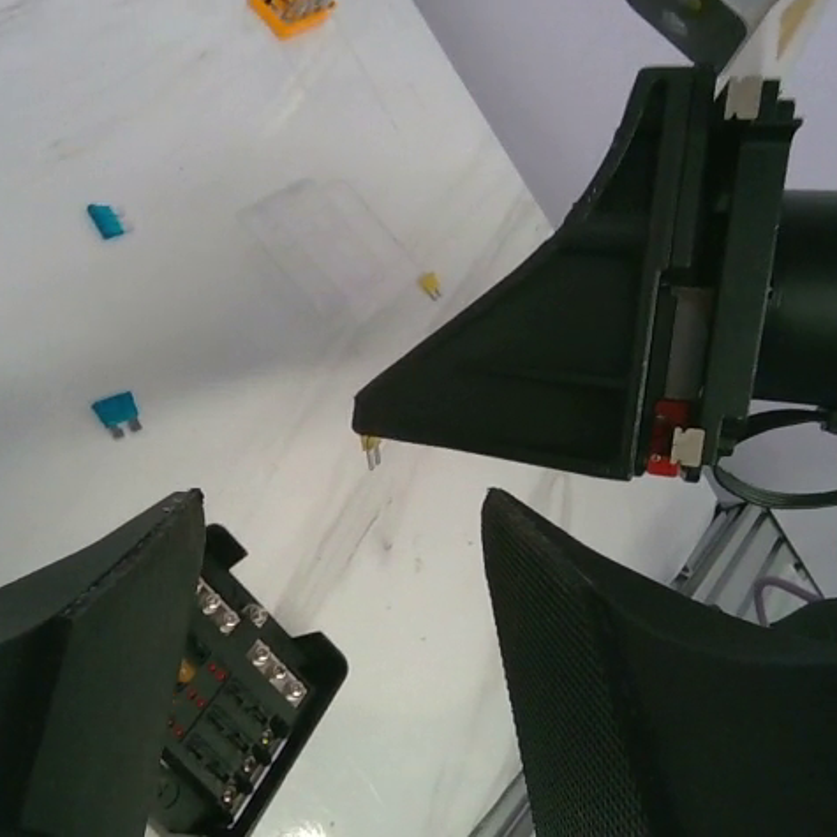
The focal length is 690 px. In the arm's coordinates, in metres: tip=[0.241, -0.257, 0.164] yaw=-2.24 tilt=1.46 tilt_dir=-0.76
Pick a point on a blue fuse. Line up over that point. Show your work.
Blue fuse: at (117, 413)
Going straight down, the gripper lands at: (71, 641)
Error right in the picture: about -0.001 m
Error up in the picture: about 0.099 m
Picture right, in the arm's axes = (cos(yaw), sin(yaw)) = (cos(-2.24), sin(-2.24)) = (-0.620, -0.784)
Picture up, in the arm's axes = (-sin(yaw), cos(yaw)) = (0.784, -0.620)
Move = error right * picture right + error up * picture up = -0.001 * (-0.620, -0.784) + 0.099 * (0.784, -0.620) = (0.078, -0.061) m
New position = tip + move = (0.241, -0.257) + (0.078, -0.061) = (0.319, -0.318) m
Length of the move = sqrt(0.078^2 + (-0.061)^2) = 0.099 m
Lined up already (within 0.02 m)? 0.099 >= 0.02, so no
